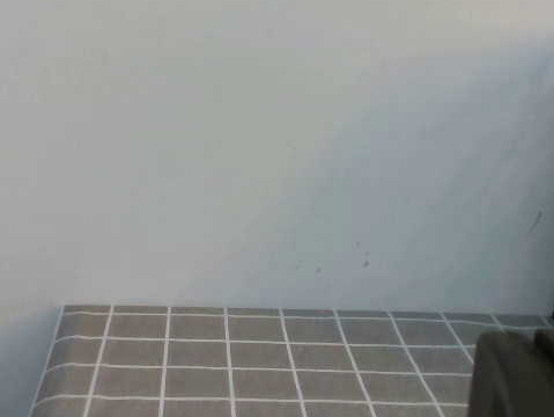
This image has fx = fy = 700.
Prompt: For this image, determine the depth of the point at (386, 197).
[A] 0.318 metres
[B] 0.599 metres
Response: B

Prompt: For this image, determine the depth of the point at (325, 78).
[A] 1.989 metres
[B] 0.552 metres
[C] 3.776 metres
[D] 1.048 metres
Response: B

Prompt: Now determine: the point at (385, 266) or the point at (344, 380), which is farther from the camera?
[A] the point at (344, 380)
[B] the point at (385, 266)
Response: B

Prompt: What's the distance to the point at (59, 311) from the camera position?
[A] 0.599 metres
[B] 0.287 metres
Response: A

Prompt: Is the camera closer to the point at (113, 12) than to the point at (100, 280)?
[A] Yes
[B] No
Response: A

Prompt: How far off is the point at (385, 266) from the point at (344, 380)?
[A] 0.133 metres
[B] 0.280 metres
Response: A

